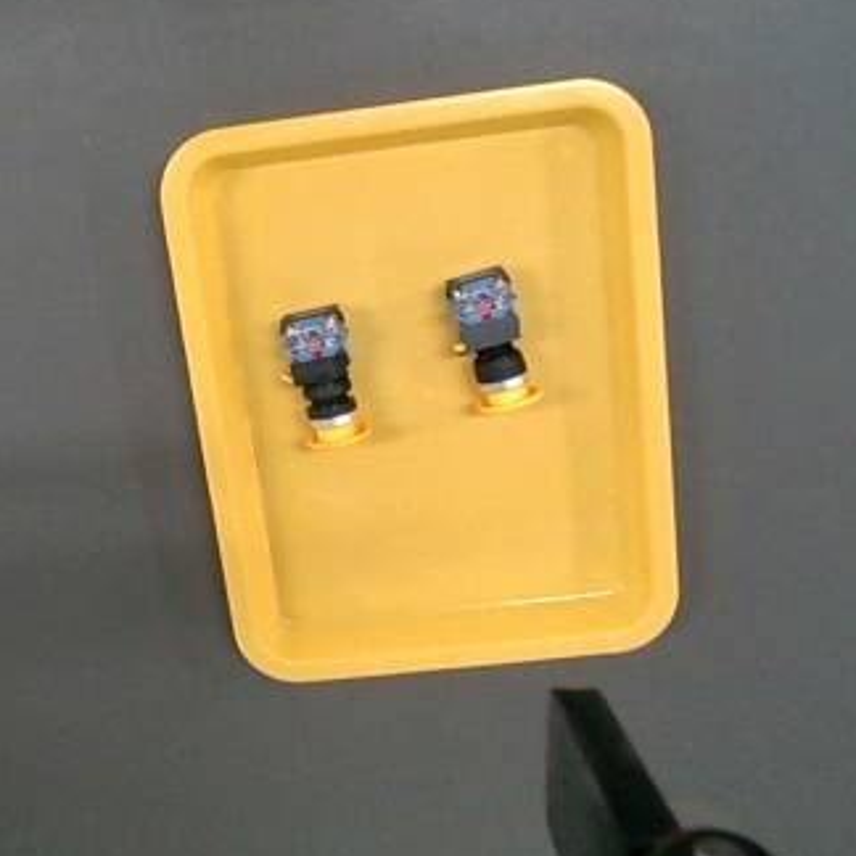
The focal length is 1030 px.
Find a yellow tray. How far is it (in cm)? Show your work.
Location: (458, 540)
Edges: (397, 107), (473, 664)
Apparent size = √((473 − 397)² + (664 − 107)²) = 562 px
Actual size ≈ 33.2 cm
Distance = focal length × actual size / apparent size = 1030 × 33.2 / 562 = 60.8 cm
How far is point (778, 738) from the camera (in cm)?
64.3
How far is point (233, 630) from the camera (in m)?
0.62
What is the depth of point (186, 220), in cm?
56.2
